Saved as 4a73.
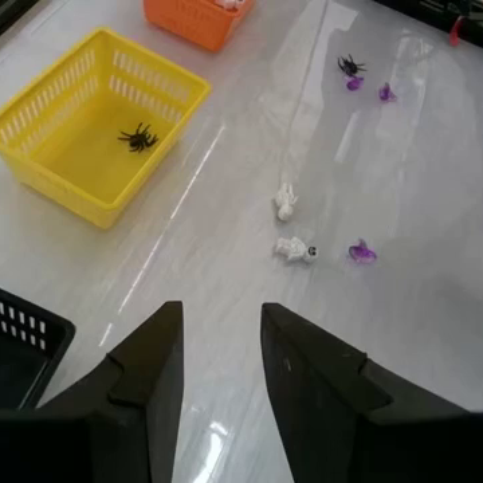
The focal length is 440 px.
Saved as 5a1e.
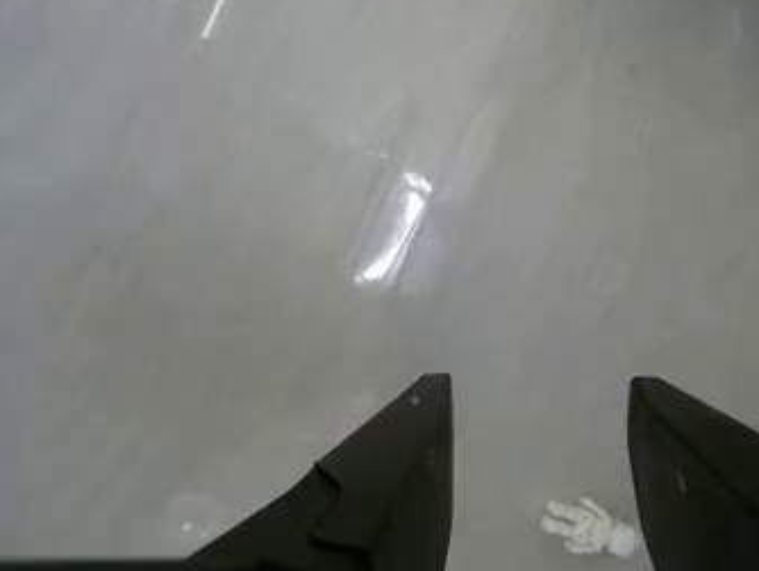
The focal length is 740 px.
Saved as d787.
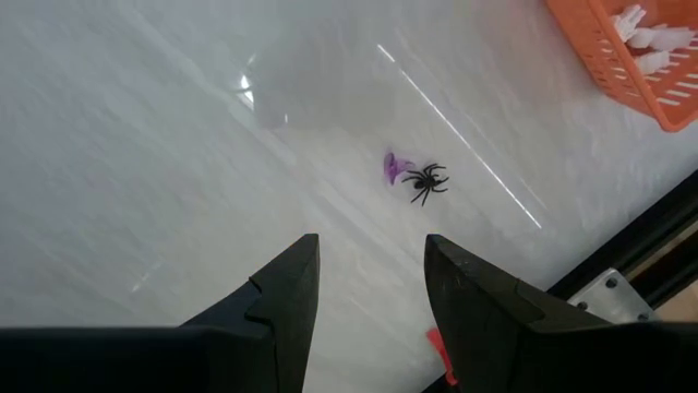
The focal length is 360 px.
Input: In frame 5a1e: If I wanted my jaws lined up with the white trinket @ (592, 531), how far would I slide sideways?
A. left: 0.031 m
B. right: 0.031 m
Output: B.
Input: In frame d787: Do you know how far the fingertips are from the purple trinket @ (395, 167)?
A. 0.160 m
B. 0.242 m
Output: A.
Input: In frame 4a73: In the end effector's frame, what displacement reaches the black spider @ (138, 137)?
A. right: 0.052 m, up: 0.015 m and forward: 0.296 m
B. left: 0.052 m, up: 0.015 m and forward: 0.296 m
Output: B.
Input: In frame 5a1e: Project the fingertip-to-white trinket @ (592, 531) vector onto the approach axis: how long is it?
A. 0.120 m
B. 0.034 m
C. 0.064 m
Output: A.
